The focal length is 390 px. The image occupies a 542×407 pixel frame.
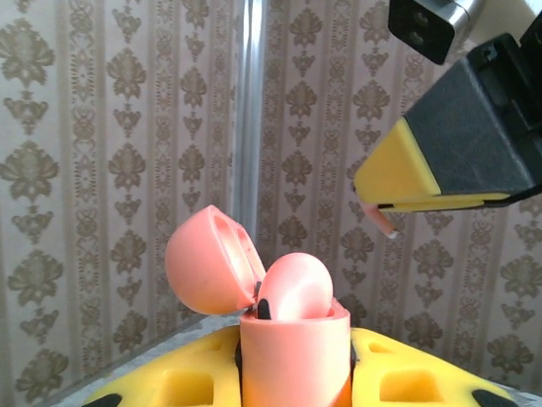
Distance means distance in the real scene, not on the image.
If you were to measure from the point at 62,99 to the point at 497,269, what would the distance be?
2.262ft

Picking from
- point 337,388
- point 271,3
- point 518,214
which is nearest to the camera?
point 337,388

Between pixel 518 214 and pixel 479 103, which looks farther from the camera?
pixel 518 214

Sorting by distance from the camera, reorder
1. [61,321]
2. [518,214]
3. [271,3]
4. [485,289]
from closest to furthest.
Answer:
[61,321] < [518,214] < [485,289] < [271,3]

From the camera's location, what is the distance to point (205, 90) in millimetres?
720

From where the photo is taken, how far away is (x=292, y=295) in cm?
7.2

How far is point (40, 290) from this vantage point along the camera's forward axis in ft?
1.657

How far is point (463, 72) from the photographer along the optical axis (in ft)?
0.494

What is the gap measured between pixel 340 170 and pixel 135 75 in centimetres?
39.0

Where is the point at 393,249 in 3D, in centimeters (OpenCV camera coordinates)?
(22.7, 8.5, 70.0)

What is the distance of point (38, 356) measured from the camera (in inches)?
20.14

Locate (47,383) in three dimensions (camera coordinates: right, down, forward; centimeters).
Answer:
(-30.3, 24.5, 52.8)

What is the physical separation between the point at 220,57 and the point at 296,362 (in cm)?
75.3

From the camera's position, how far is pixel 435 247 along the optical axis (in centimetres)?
65.9

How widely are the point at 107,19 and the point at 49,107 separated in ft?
0.490

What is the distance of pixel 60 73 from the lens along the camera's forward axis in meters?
0.491

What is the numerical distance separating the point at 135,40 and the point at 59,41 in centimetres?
11.9

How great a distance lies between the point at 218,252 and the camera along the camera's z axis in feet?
0.227

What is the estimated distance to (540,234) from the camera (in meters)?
0.575

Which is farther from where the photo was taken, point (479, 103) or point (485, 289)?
point (485, 289)

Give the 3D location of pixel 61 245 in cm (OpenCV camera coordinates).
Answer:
(-27.9, 5.6, 52.2)

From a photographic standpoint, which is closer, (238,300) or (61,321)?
(238,300)

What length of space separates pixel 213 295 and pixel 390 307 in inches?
27.90
